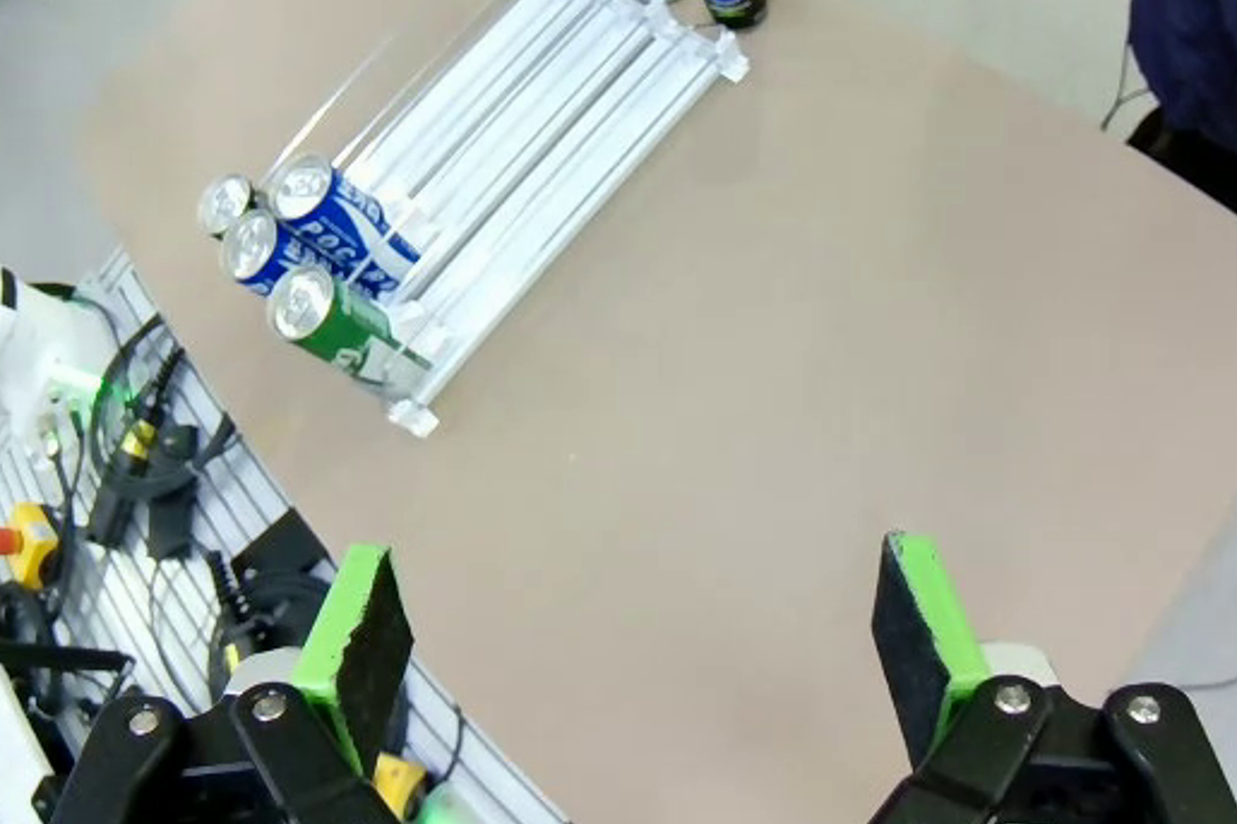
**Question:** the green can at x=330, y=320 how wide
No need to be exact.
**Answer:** 2 in.

